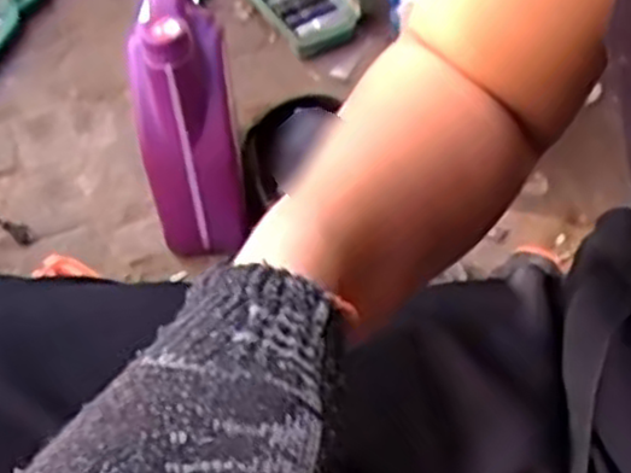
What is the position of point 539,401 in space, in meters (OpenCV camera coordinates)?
(0.106, 0.078, 0.435)

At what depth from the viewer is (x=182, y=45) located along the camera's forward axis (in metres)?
0.80

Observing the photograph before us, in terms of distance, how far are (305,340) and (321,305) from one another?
13 millimetres

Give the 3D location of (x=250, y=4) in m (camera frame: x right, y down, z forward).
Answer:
(-0.095, -0.339, 1.299)

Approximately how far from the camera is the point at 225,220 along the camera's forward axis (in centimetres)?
97.3

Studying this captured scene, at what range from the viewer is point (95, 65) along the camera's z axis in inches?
46.25

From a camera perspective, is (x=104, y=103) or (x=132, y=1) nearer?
(x=104, y=103)

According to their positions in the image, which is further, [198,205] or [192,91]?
[198,205]

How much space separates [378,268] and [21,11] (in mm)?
1077

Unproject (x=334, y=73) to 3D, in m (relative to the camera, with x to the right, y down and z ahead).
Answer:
(0.025, -0.215, 1.178)

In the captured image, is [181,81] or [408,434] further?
[181,81]

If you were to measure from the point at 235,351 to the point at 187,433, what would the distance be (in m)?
0.03

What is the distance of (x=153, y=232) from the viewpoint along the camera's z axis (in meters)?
1.02

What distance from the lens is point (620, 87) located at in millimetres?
285

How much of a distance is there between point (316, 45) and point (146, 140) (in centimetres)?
38.0

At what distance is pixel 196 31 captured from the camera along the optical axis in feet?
2.71

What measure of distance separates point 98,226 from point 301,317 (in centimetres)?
79.7

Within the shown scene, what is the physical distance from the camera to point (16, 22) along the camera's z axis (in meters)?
1.21

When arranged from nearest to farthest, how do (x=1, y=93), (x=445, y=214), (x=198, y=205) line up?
(x=445, y=214)
(x=198, y=205)
(x=1, y=93)

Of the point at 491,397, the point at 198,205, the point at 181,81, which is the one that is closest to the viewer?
the point at 491,397

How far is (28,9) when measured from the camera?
48.98 inches

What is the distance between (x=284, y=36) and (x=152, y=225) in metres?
0.38

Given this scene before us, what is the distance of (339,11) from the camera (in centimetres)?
123.8
